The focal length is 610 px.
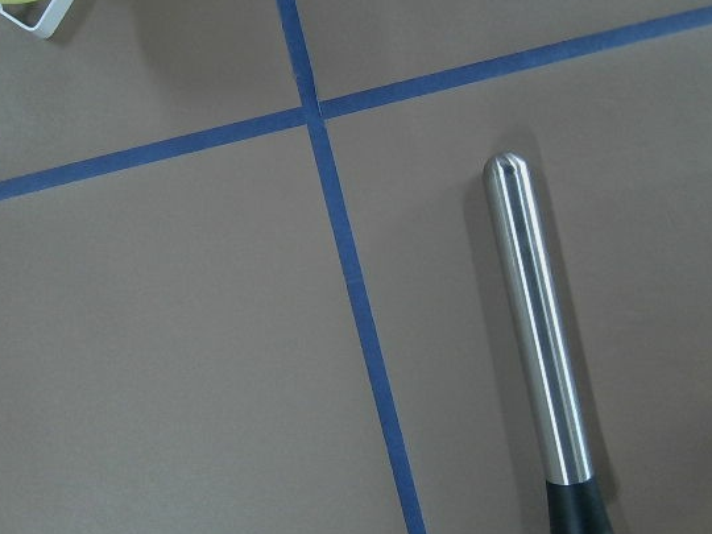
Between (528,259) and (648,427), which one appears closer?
(528,259)

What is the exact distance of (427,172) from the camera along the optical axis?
0.329 metres

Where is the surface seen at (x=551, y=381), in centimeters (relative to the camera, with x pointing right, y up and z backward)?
(10.2, -6.0, -32.0)

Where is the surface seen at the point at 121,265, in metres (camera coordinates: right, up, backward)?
(-0.127, 0.001, -0.334)

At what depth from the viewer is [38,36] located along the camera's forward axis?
323 mm

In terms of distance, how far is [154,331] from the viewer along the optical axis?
1.102ft

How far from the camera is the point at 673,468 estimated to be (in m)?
0.338

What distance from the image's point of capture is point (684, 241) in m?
0.330

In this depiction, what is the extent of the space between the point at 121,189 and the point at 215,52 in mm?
89

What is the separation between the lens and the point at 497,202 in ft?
1.042

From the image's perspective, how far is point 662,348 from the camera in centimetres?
33.4

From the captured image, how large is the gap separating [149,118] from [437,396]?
216mm

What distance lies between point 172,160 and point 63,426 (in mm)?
158

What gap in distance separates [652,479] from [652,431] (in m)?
0.027

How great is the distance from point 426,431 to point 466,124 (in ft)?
0.553

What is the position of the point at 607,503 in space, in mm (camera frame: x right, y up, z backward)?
(139, -130, -340)

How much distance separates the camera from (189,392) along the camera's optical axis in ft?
1.109

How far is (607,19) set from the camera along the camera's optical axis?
323 mm

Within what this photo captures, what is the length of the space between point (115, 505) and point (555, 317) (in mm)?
261

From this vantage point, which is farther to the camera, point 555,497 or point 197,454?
point 197,454
